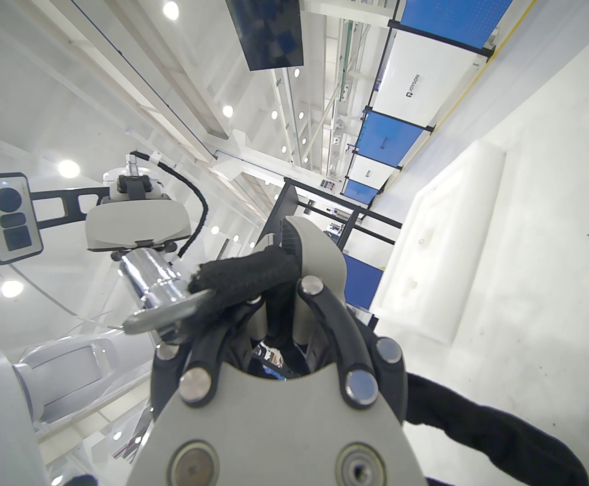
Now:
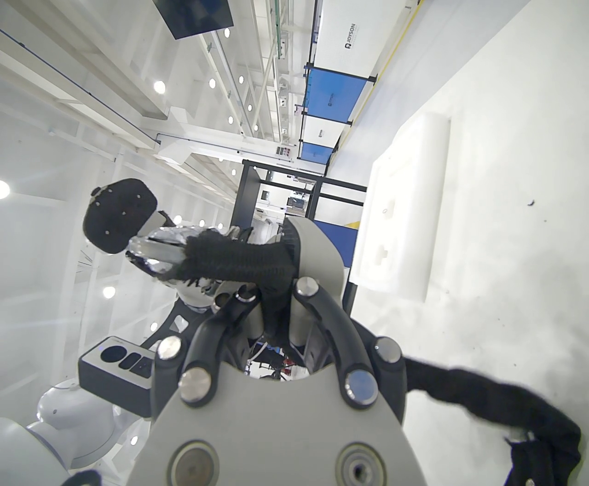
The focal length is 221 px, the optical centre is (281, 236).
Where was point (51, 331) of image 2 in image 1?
[77, 305]
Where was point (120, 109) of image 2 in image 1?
[191, 124]
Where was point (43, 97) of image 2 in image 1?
[130, 101]
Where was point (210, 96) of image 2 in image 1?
[270, 126]
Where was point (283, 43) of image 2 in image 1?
[346, 87]
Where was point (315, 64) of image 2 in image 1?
[374, 108]
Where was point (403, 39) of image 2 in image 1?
[465, 94]
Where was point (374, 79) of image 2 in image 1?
[432, 129]
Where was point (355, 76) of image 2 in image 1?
[413, 124]
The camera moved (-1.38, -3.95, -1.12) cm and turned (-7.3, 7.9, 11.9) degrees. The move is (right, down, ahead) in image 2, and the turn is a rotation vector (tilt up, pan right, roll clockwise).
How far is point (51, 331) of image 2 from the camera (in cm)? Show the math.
Match in image 1: (77, 305)
Lens distortion: too large to triangulate
Depth ≈ 331.0 cm
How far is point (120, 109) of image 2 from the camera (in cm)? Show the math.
Match in image 1: (191, 124)
Lens distortion: small
Without the rotation = (191, 124) rotated by (7.3, -7.9, -11.9) degrees = (116, 104)
Disparity in y = 104 - 109 = -5 px, too small to triangulate
Depth ≈ 361.3 cm
